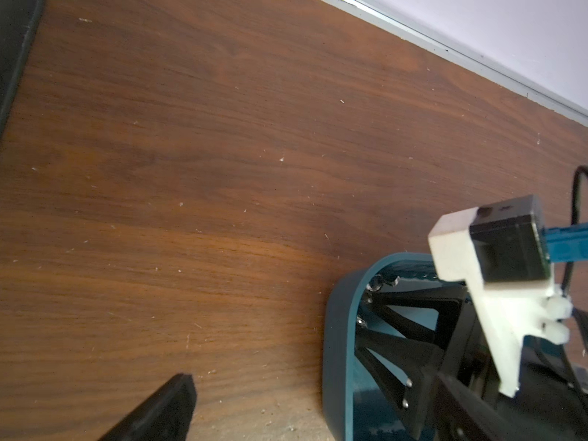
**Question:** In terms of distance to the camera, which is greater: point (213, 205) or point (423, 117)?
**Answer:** point (423, 117)

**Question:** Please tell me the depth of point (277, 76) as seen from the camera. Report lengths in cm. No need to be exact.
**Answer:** 25

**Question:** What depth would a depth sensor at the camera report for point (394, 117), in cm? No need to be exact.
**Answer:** 29

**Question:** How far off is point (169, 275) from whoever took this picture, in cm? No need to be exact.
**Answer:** 19

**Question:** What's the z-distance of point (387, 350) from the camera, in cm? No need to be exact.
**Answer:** 16

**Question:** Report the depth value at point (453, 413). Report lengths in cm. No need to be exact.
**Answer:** 7

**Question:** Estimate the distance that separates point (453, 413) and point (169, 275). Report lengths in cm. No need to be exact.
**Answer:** 19

